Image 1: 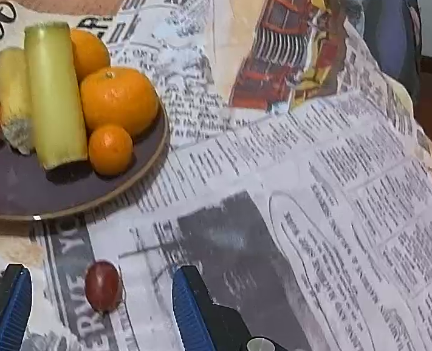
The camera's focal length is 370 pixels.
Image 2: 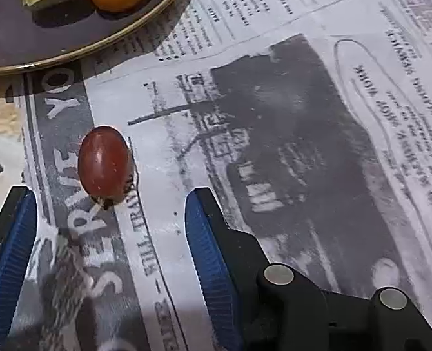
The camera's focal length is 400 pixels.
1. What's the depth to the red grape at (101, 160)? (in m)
0.145
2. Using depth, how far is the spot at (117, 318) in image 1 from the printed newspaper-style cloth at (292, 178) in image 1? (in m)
0.157
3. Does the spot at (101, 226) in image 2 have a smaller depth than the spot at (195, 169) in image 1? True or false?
True.
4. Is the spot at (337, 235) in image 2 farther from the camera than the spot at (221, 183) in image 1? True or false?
False.
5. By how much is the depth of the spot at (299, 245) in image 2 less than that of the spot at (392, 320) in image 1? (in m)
0.059
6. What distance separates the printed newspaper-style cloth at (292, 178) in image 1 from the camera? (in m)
0.276
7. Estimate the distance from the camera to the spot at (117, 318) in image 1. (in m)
0.197
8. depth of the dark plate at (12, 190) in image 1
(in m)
0.236
